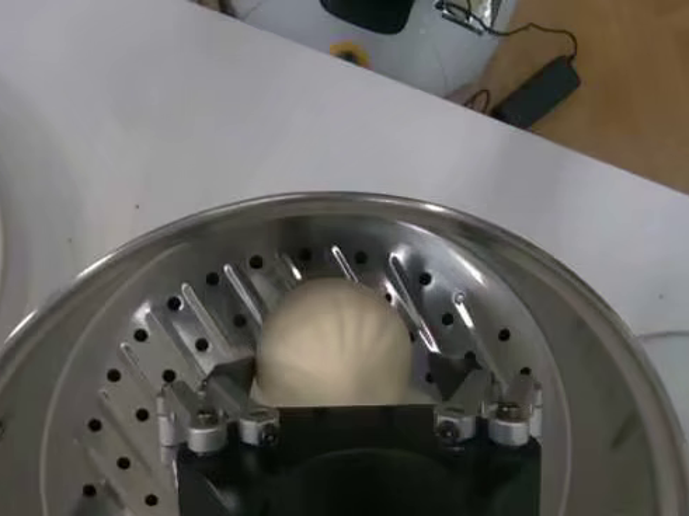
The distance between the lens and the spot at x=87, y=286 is 0.16 m.
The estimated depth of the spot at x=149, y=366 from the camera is 0.23 m.
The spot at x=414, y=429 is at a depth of 0.15 m.
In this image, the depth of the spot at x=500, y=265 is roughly 0.23 m.
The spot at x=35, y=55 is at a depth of 0.34 m.
